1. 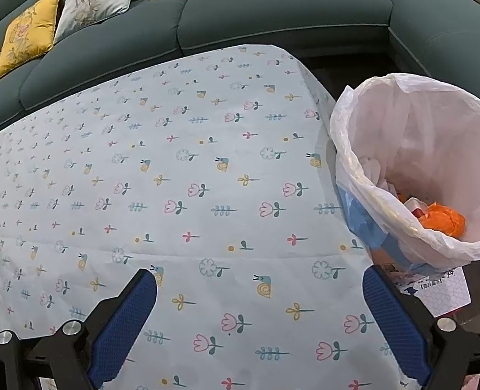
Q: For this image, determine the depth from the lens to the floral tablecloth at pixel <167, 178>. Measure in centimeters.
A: 29.9 cm.
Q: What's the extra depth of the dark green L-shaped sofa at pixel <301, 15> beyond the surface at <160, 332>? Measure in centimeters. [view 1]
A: 47.3 cm.
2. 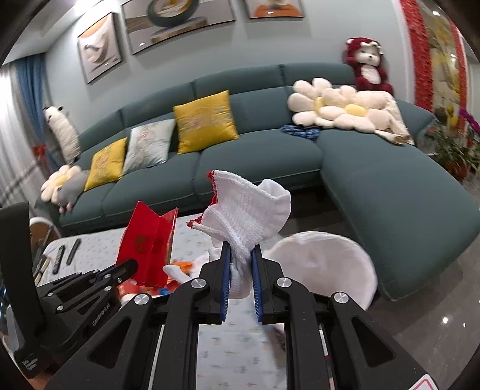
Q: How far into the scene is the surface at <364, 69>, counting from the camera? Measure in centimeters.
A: 105.4 cm.
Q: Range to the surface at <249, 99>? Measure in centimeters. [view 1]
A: 34.4 cm.
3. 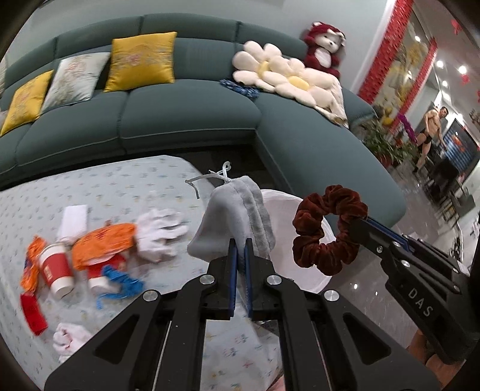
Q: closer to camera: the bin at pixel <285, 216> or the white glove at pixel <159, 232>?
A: The white glove.
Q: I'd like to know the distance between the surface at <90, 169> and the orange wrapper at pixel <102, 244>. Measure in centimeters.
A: 27.0 cm.
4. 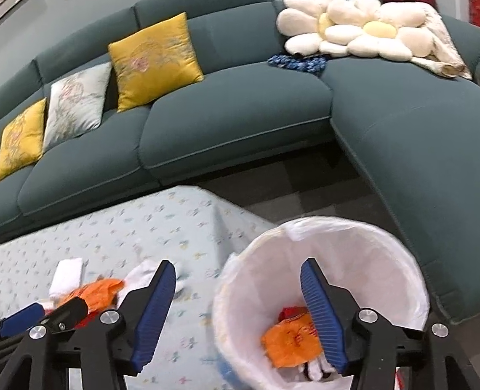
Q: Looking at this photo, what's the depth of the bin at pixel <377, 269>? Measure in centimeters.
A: 32.9 cm.
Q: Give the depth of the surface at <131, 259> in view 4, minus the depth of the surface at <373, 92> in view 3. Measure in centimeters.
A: -88.9 cm.
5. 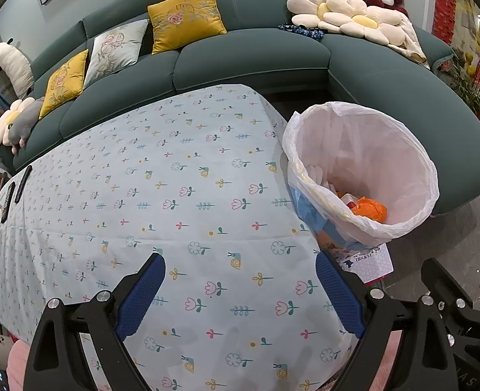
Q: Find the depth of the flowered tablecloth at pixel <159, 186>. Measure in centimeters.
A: 28.9 cm.
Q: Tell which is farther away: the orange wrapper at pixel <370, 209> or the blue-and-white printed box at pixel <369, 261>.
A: The blue-and-white printed box.
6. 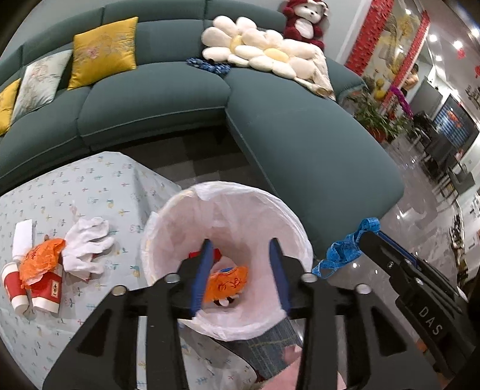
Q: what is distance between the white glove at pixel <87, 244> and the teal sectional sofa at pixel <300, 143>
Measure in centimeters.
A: 61.7 cm.
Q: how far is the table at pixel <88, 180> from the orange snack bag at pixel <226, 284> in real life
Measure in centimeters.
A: 37.2 cm.
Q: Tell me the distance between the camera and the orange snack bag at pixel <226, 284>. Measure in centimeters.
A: 37.3 cm.
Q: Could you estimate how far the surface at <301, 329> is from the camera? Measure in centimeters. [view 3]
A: 4.8 cm.
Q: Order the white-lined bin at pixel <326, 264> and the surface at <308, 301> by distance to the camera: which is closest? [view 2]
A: The surface at <308, 301>.
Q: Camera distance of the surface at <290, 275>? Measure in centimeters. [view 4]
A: 42.1 cm.
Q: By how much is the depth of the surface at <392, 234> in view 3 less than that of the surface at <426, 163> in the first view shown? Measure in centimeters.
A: 25.9 cm.
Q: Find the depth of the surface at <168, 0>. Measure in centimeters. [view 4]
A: 105.1 cm.
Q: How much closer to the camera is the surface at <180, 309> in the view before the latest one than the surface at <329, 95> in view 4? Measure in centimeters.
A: 62.2 cm.
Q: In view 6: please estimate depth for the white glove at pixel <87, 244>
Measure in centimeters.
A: 21.6 cm.
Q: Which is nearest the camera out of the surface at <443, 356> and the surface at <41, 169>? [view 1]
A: The surface at <443, 356>.
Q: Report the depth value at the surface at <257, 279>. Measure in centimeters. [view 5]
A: 20.3 cm.
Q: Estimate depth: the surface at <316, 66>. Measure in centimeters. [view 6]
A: 89.6 cm.
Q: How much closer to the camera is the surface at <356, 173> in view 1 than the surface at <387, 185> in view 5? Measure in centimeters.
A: 11.7 cm.
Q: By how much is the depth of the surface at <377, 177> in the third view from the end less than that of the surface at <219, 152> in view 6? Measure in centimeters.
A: 46.3 cm.
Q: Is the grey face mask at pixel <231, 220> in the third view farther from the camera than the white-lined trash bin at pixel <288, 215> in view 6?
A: No.
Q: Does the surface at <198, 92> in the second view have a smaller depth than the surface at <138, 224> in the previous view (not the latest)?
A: No.
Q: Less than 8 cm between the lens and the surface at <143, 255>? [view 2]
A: No.
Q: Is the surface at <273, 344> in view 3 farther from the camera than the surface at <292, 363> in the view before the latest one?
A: Yes.
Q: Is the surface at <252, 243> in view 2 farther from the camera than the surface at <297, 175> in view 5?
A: No.
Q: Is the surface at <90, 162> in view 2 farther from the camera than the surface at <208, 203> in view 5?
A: Yes.
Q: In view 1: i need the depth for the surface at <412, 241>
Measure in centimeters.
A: 19.2 cm.
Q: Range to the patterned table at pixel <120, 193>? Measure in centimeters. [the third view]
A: 35.1 cm.
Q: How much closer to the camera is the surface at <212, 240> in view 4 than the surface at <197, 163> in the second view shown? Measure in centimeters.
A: 67.0 cm.
